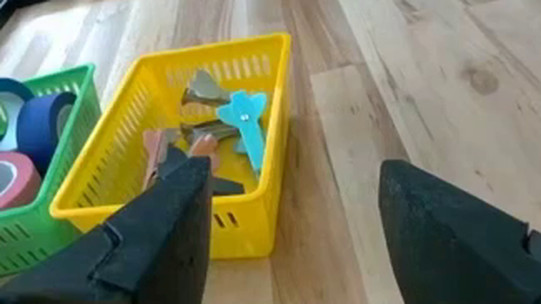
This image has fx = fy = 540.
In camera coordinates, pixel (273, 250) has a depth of 29.5 cm.
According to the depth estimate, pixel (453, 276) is 7.9 cm from the camera.
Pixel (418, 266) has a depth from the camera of 9.0 cm.
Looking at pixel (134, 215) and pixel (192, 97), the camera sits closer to pixel (134, 215).
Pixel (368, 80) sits 39.4 cm from the camera.
